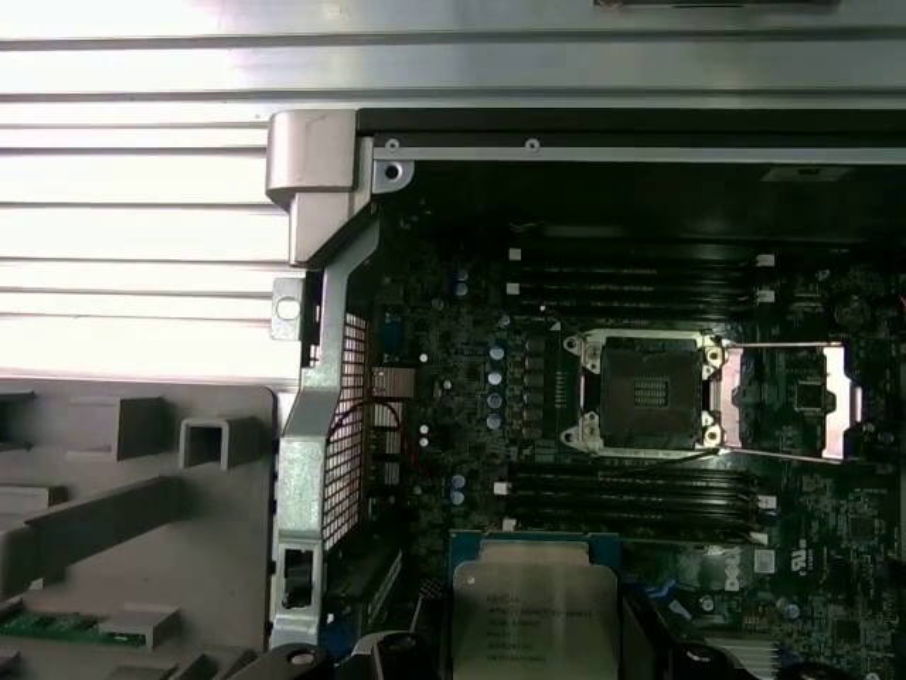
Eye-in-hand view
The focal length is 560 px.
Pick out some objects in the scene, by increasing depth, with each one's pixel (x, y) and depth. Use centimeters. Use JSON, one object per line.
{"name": "CPU socket", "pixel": [643, 391], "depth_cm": 32.8}
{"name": "open computer chassis", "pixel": [675, 335], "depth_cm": 32.8}
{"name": "green circuit board", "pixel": [510, 415], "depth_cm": 33.4}
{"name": "green circuit board", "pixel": [48, 629], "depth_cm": 34.6}

